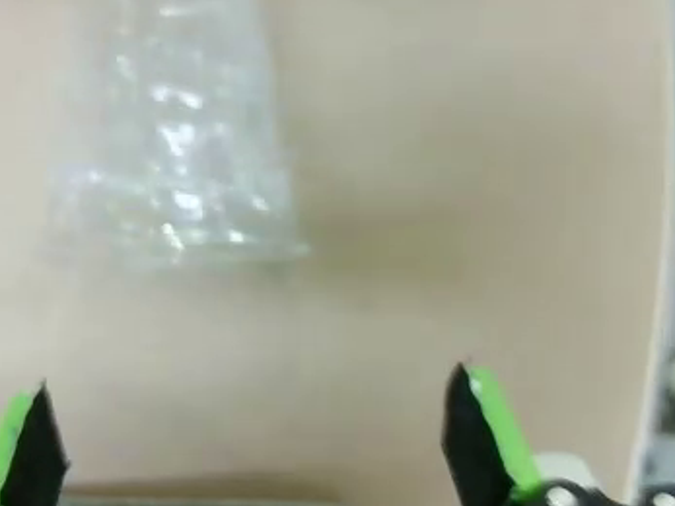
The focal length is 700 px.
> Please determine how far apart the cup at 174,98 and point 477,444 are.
181 millimeters
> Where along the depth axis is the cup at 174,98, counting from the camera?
257 millimeters
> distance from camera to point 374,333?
282 millimeters
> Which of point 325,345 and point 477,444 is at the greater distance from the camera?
Point 325,345
